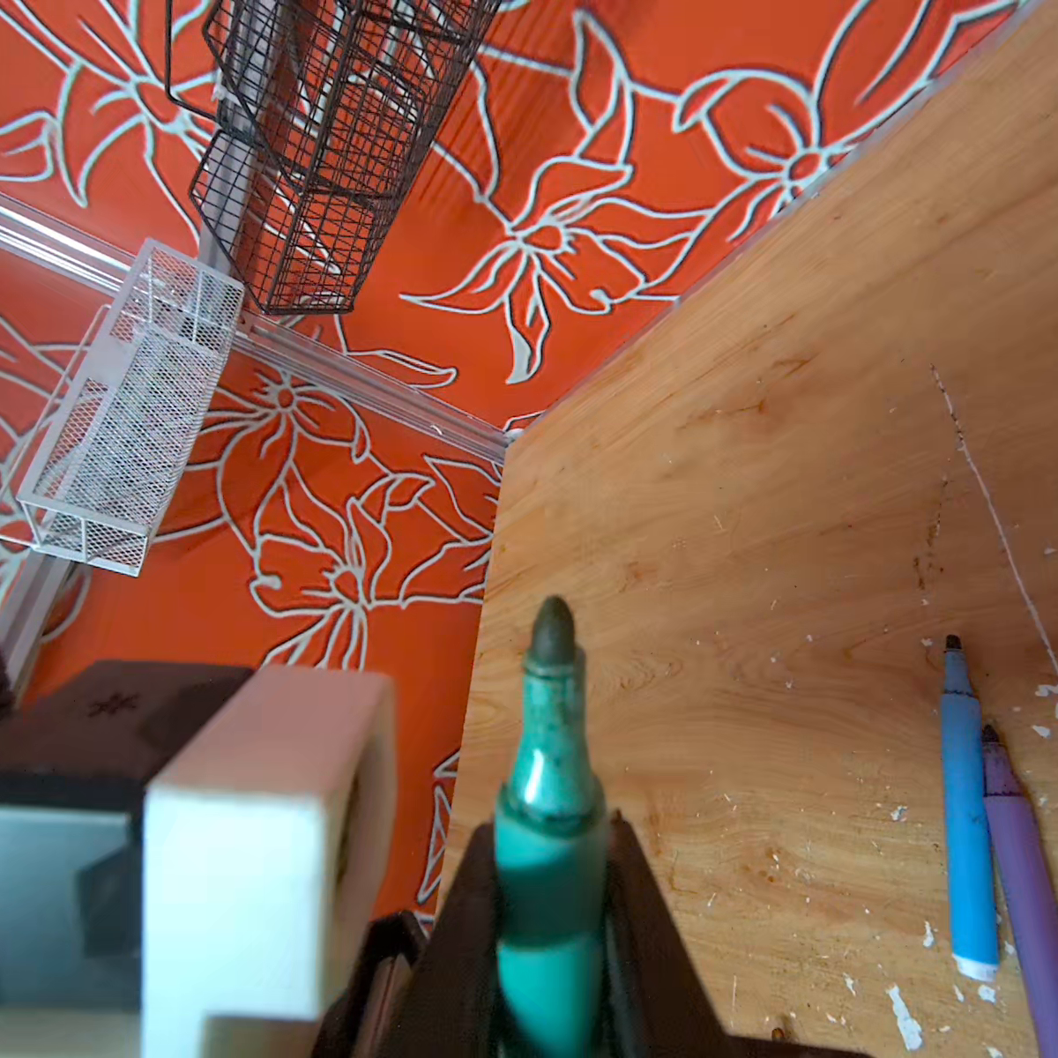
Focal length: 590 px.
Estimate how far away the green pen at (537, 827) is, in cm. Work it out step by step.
Real span: about 1.4 cm
Edge pixels: (495, 827), (607, 827)
Span in the image = 607 - 495 = 112 px
Depth = focal length * real span / span in the image = 590 * 1.4 / 112 = 7.4 cm
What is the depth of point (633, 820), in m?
0.411
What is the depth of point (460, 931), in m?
0.070
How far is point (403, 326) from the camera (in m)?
0.693
